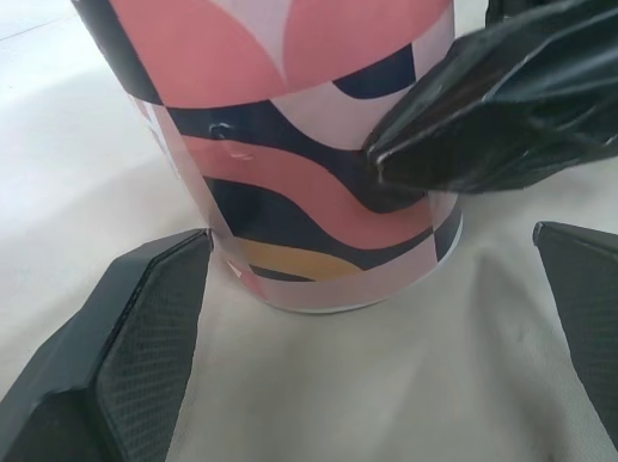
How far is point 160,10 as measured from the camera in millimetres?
67

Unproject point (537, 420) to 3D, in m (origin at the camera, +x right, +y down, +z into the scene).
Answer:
(0.047, 0.039, 0.094)

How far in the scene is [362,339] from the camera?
111 millimetres

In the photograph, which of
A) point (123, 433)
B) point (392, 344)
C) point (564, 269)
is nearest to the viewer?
point (123, 433)

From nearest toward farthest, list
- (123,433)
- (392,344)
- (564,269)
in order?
(123,433)
(564,269)
(392,344)

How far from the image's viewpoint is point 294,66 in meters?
0.071

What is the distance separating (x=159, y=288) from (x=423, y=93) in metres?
0.052

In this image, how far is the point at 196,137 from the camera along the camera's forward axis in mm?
81

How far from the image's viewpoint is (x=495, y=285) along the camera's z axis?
119 mm

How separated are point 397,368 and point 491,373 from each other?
0.069 feet

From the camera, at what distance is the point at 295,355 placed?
4.32 inches

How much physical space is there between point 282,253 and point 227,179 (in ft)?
0.067

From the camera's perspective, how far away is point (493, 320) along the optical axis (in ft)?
0.367

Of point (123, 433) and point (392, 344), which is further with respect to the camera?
point (392, 344)

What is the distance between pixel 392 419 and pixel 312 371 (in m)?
0.020

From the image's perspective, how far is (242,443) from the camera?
3.72 inches

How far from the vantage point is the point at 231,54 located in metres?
0.069

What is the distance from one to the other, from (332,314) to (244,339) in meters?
0.022

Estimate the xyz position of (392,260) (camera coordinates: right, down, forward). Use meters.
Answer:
(0.018, 0.007, 0.103)

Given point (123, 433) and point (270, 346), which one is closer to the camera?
point (123, 433)

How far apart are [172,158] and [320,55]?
3.7cm

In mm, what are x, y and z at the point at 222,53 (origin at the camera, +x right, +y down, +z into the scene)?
(-13, -26, 69)

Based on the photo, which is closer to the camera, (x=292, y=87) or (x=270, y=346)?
(x=292, y=87)
